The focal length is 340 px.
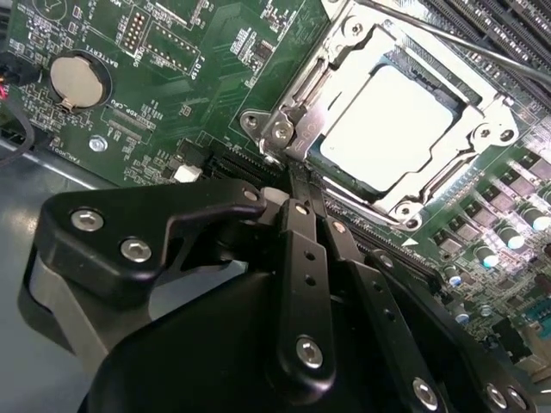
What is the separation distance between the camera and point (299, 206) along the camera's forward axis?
0.122 metres

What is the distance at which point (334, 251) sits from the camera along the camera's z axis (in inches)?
4.30

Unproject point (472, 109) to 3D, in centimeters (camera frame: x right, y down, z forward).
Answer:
(7.8, -3.7, 13.3)

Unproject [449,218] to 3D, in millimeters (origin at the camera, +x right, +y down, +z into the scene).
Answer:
(87, 7, 168)

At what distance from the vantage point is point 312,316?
0.072 meters

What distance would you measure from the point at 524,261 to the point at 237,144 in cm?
16.4

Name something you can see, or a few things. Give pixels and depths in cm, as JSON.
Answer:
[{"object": "cpu", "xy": [390, 126], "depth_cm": 13.6}]

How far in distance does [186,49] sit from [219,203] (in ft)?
0.228

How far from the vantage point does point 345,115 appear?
135mm

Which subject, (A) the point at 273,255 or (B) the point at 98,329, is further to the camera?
(A) the point at 273,255

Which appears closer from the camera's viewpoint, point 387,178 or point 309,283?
point 309,283

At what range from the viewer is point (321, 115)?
13.5 centimetres

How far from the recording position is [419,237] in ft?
0.574

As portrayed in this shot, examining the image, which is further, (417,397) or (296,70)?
(296,70)

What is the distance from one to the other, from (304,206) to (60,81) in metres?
0.106

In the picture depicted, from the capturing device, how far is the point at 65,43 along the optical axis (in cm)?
13.0

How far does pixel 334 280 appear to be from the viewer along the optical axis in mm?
103

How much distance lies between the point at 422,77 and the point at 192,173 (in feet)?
0.321
